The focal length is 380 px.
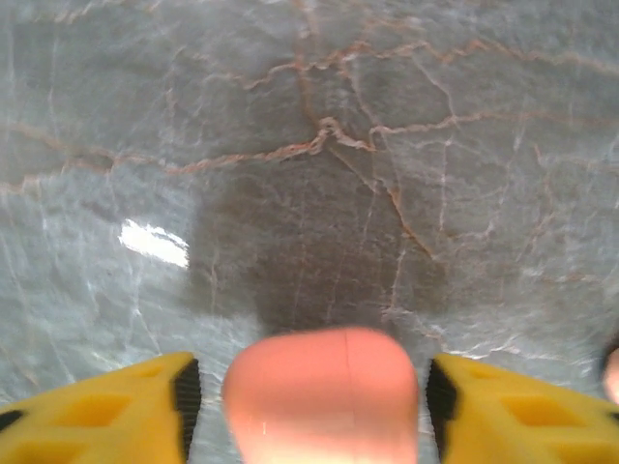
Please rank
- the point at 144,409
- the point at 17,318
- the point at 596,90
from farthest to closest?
1. the point at 17,318
2. the point at 596,90
3. the point at 144,409

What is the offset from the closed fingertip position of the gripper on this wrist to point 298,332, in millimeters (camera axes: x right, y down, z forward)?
(-5, -5, 18)

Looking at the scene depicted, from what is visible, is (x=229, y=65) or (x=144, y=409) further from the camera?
(x=229, y=65)

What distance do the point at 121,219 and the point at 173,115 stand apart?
3.2 centimetres

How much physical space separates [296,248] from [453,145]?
0.155 ft

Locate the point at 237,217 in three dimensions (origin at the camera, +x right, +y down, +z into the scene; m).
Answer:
(-0.020, -0.003, 0.099)

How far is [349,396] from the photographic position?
0.09 meters

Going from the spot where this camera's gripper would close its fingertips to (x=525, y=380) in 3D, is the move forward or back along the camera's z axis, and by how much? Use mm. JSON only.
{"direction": "back", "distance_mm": 19}

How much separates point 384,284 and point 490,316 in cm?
3.3

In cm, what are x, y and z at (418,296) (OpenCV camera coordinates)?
(2.9, 1.9, 10.6)

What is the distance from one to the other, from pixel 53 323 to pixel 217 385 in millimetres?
53

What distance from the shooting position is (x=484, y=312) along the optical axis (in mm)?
107

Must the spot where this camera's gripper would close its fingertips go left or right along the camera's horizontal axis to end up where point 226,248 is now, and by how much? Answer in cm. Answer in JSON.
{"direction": "left", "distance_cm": 2.4}

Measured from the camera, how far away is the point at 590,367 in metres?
0.11

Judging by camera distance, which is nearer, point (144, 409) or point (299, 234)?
point (144, 409)

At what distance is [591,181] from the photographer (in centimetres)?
9.3

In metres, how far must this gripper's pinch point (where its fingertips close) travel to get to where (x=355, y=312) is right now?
0.02

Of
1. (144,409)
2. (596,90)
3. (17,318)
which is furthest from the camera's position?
(17,318)

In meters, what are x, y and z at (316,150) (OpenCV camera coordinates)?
(0.001, -0.019, 0.092)

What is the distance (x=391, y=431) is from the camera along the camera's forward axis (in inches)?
3.52

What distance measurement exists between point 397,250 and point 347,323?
2.6 centimetres

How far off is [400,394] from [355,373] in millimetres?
13

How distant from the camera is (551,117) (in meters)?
0.09

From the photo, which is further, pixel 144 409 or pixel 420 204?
pixel 420 204

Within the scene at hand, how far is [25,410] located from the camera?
65mm

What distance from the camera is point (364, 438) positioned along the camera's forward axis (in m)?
0.09

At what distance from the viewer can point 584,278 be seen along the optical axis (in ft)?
0.34
